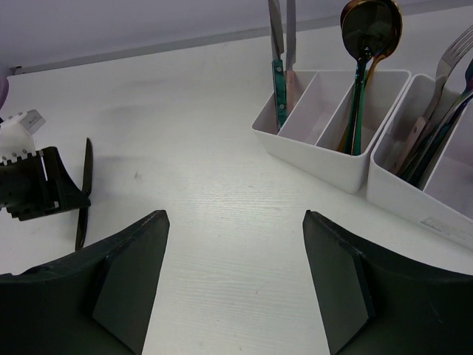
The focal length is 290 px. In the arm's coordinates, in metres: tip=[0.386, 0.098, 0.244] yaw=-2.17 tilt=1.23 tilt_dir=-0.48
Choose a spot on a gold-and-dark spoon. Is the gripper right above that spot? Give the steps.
Gold-and-dark spoon: pixel (369, 21)
Going straight down, the gripper lands at: (299, 257)
Offset right in the image ≈ 0.095 m
Offset up in the image ≈ 0.171 m
Image right, in the arm's axes = (cos(yaw), sin(yaw)) = (cos(-2.17), sin(-2.17)) = (-0.564, -0.826)
Image up, in the arm's axes = (-sin(yaw), cos(yaw)) = (0.826, -0.564)
Move = offset right * image right + offset up * image up = 0.095 * (-0.564, -0.826) + 0.171 * (0.826, -0.564) = (0.088, -0.175) m
Target = tip + move = (0.386, 0.098) + (0.088, -0.175) = (0.474, -0.077) m
Distance to move = sqrt(0.088^2 + (-0.175)^2) = 0.196 m
Lined up (within 0.02 m)? 0.196 >= 0.02, so no
